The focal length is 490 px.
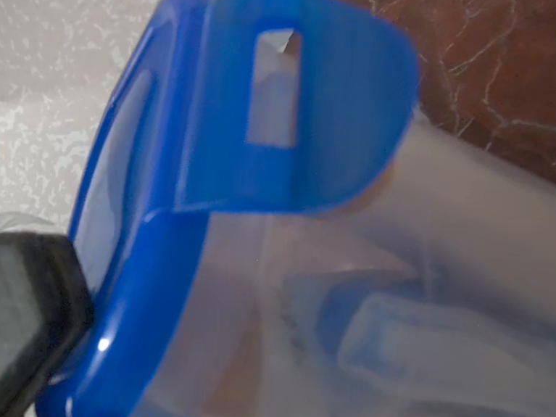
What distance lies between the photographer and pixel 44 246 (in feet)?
0.226

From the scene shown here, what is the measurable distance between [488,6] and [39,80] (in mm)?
358

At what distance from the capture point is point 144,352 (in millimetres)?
70

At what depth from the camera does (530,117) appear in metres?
0.214

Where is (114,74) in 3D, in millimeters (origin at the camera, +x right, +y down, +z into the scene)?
(-155, -121, 445)

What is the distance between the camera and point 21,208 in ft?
1.554

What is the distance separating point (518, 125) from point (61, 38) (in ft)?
1.192

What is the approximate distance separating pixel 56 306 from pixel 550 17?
21.4 cm

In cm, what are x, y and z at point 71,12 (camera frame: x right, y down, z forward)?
(-18.4, -16.7, 40.8)

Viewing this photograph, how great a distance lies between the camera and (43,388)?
0.076 m

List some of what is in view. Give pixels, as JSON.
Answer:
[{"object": "clear jar", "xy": [496, 354]}]

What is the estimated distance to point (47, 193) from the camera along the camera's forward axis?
47.5 cm

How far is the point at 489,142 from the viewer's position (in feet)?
0.738

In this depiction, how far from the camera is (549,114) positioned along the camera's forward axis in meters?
0.208
